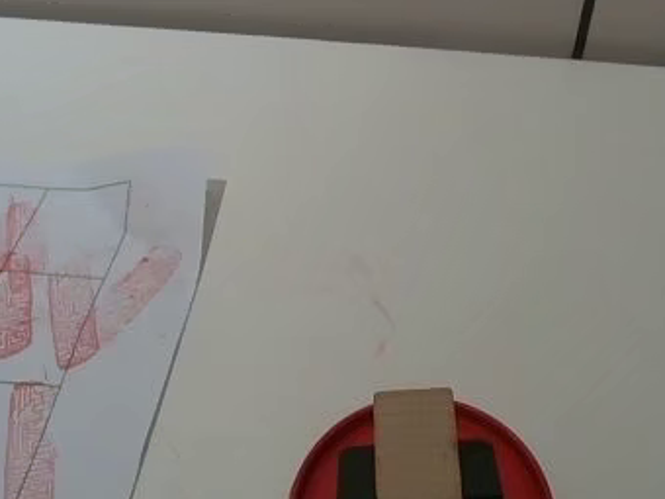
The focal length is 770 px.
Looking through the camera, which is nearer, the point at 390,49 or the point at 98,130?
the point at 98,130

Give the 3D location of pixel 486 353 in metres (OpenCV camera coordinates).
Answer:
(0.048, 0.032, 0.234)

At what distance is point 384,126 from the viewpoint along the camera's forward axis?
0.983 ft

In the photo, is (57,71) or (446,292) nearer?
(446,292)

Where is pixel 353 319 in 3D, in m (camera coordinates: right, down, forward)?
(0.007, 0.022, 0.243)

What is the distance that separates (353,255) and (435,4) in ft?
0.436

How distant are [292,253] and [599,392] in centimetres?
10.9

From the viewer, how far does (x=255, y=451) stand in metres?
0.217

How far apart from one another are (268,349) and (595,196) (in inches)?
5.14

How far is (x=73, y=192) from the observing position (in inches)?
11.00

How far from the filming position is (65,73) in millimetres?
326

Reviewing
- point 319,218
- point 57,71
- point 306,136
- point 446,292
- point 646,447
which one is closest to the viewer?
point 646,447

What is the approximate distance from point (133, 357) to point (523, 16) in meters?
0.214

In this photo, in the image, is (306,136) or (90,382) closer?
(90,382)

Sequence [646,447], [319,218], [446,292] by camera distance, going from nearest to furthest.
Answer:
1. [646,447]
2. [446,292]
3. [319,218]

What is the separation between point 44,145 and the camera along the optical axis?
0.972 ft

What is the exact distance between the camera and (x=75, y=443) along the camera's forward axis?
0.219 meters

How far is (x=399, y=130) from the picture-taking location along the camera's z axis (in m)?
0.298

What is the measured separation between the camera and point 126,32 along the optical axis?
0.345 m

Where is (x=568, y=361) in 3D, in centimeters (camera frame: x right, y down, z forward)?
(7.3, 3.5, 23.2)

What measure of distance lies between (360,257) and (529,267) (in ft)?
0.186

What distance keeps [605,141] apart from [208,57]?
16.6 centimetres

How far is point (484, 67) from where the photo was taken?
1.061 feet
